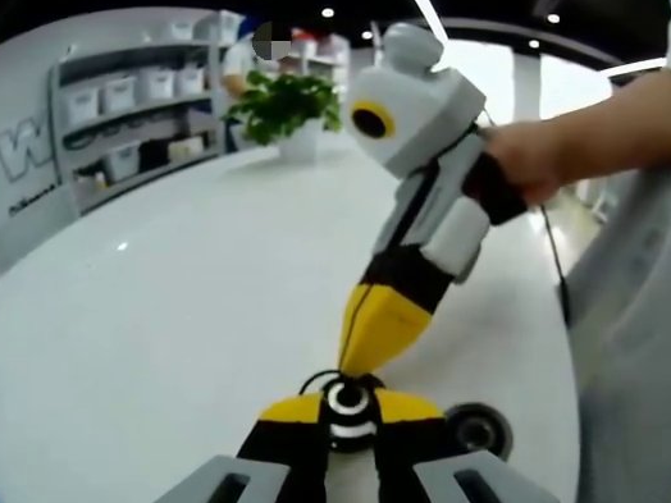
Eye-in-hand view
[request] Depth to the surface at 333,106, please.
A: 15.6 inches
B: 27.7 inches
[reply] B: 27.7 inches
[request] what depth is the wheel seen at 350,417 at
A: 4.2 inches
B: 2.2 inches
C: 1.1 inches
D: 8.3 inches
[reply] A: 4.2 inches
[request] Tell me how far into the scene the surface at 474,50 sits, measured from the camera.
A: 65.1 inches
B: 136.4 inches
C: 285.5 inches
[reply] B: 136.4 inches
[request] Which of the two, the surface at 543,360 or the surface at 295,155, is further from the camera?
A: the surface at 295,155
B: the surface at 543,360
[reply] A: the surface at 295,155
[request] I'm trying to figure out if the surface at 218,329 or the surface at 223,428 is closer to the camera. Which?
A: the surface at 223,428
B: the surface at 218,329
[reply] A: the surface at 223,428
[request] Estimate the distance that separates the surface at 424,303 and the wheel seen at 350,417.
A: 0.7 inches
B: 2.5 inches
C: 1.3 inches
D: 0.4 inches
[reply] B: 2.5 inches
